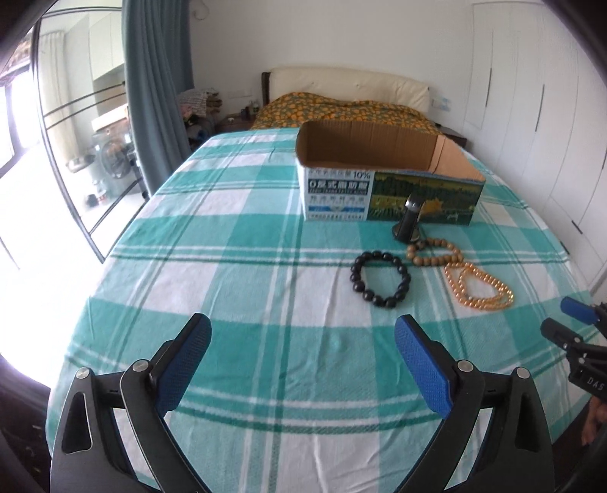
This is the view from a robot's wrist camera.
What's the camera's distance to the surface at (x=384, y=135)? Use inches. 16.1 inches
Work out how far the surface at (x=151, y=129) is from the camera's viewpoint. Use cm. 127.3 centimetres
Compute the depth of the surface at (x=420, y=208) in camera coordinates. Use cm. 24.2 centimetres
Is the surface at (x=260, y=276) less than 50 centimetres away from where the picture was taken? yep
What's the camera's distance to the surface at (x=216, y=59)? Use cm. 174.3 centimetres
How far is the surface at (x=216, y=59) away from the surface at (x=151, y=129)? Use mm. 1262 millimetres
